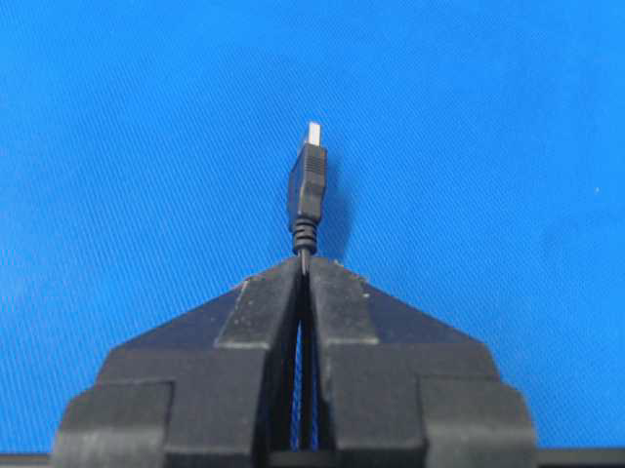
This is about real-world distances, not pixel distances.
[INFO] range point 347,452 to point 445,371: 0.020 metres
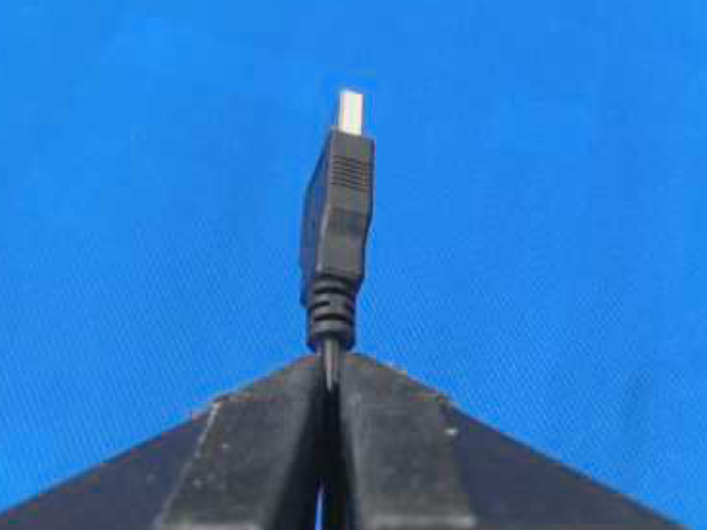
[INFO] range point 400,254 to point 33,461: 0.095 metres
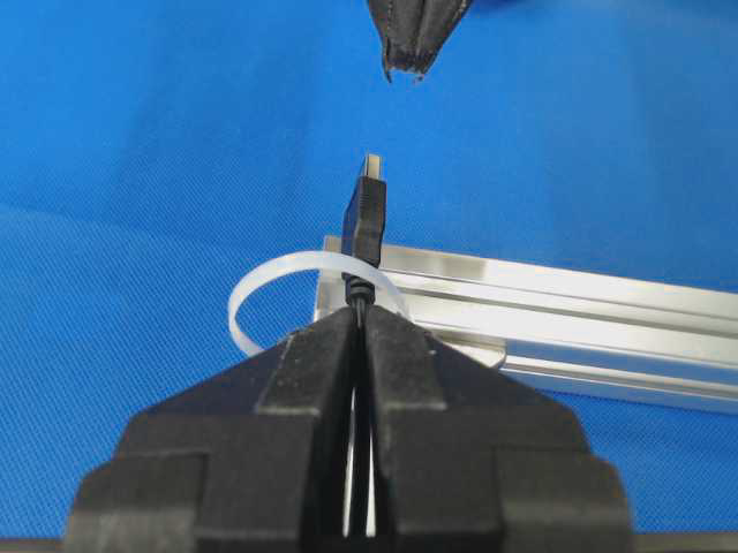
[INFO] range point 162,336 to point 82,204: 0.064 metres
